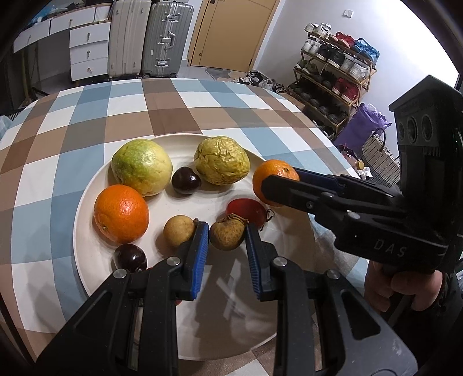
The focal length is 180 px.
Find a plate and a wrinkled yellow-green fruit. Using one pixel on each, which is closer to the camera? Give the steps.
Plate: at (225, 323), depth ≈ 10.0 cm
Wrinkled yellow-green fruit: at (220, 159), depth ≈ 14.7 cm
Comparison: 10.0 < 14.7
Answer: plate
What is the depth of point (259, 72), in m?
2.194
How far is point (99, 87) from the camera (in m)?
0.252
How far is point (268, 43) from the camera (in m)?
1.878
